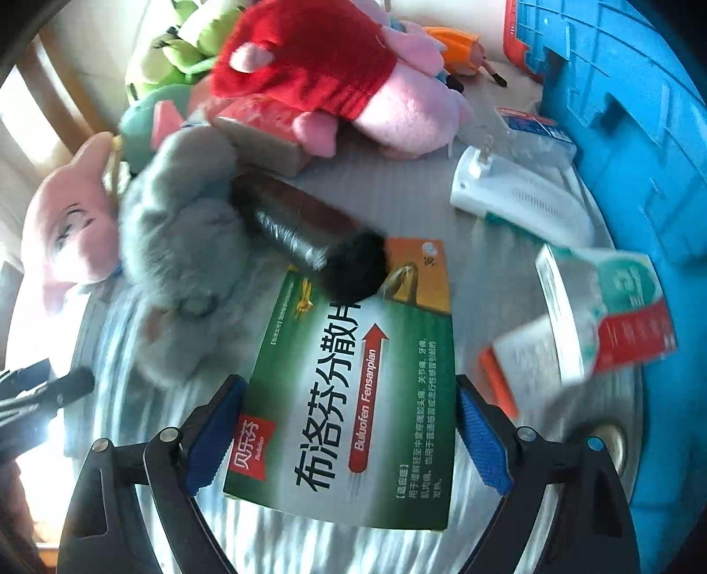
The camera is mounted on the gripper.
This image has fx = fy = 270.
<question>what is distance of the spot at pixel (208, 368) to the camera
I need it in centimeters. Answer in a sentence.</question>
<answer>From where the picture was taken, the spot at pixel (208, 368) is about 15.2 centimeters away.</answer>
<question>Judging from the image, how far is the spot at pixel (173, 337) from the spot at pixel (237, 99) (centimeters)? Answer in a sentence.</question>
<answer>The direct distance between the spot at pixel (173, 337) and the spot at pixel (237, 99) works out to 20.3 centimeters.</answer>
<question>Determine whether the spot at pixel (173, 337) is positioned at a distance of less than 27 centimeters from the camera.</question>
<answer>Yep</answer>
